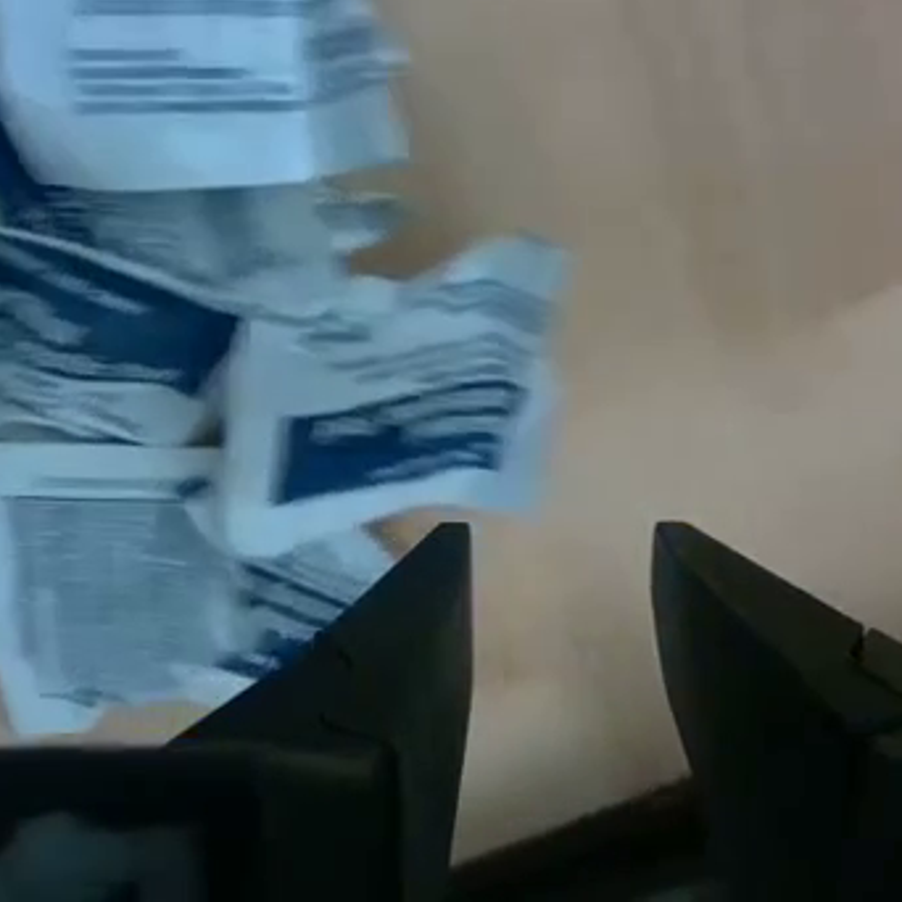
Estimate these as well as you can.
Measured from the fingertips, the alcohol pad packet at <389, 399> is 3.5 centimetres away.
